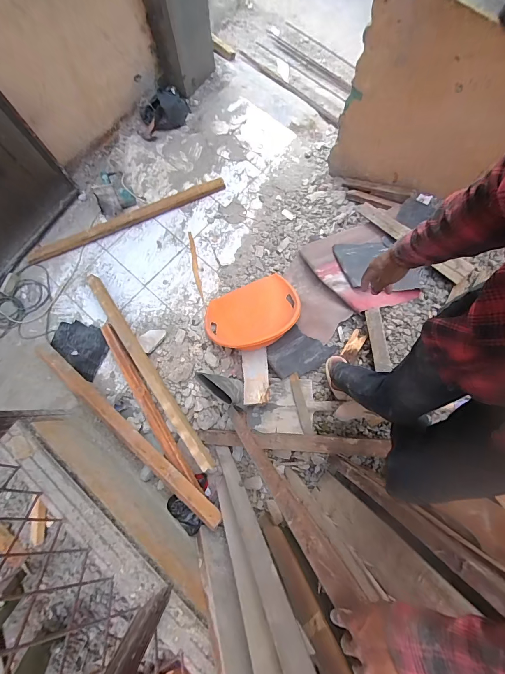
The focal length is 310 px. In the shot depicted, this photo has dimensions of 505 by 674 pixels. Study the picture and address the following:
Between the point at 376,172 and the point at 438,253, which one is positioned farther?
the point at 376,172

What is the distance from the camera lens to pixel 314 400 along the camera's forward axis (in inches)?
53.36

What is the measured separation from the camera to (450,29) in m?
0.963

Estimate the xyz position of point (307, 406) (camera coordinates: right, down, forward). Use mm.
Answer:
(237, 298, 1347)

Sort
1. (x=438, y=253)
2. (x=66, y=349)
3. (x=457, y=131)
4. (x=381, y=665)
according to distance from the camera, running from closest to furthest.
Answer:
(x=381, y=665) → (x=438, y=253) → (x=457, y=131) → (x=66, y=349)

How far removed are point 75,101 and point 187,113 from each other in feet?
2.142

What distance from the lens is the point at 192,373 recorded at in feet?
4.786

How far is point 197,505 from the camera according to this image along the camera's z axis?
1.265m

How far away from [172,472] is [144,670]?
30.40 inches

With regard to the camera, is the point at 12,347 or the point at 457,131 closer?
the point at 457,131

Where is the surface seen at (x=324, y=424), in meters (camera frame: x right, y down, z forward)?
(0.303, 0.367, 1.324)

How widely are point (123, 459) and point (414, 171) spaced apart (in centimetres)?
185.9

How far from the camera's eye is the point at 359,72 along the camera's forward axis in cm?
126.0

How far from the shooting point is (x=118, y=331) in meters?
1.563

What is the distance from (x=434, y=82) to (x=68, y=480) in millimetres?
1869

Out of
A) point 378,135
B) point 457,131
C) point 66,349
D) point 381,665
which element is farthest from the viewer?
point 66,349

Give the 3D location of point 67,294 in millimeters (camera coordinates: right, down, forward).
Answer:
(-1026, -236, 1747)

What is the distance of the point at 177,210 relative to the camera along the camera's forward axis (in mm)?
1824

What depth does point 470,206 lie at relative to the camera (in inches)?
15.56

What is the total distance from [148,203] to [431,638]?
2.045 m

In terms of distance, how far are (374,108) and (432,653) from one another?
1.669m

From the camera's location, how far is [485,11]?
912mm

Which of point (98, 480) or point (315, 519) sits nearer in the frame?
point (315, 519)
